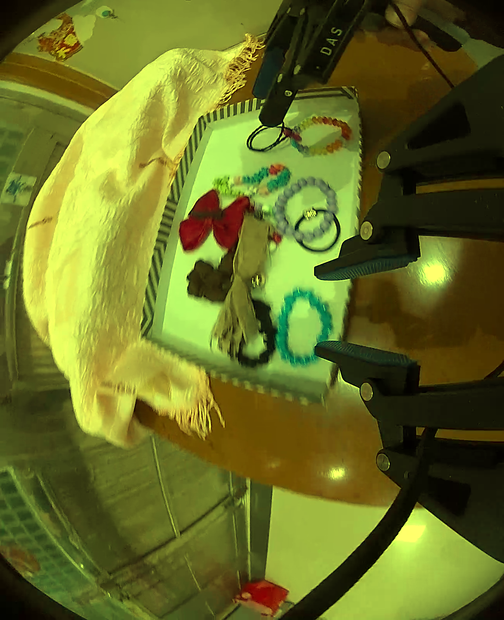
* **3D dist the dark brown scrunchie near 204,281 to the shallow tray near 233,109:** 9.7 in.
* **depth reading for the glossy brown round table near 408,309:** 7.0 in.
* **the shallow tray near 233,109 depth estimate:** 9.4 in.
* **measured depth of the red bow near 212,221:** 10.1 in.
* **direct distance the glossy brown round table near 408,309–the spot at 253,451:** 8.7 in.
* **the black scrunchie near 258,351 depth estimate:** 9.2 in.
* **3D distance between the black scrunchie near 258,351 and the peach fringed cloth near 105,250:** 8.8 in.
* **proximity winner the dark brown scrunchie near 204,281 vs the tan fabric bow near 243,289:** The tan fabric bow.
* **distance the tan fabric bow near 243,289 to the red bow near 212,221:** 4.0 in.
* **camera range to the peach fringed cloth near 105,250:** 9.6 in.
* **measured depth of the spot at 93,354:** 9.7 in.
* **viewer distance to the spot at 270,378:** 8.5 in.
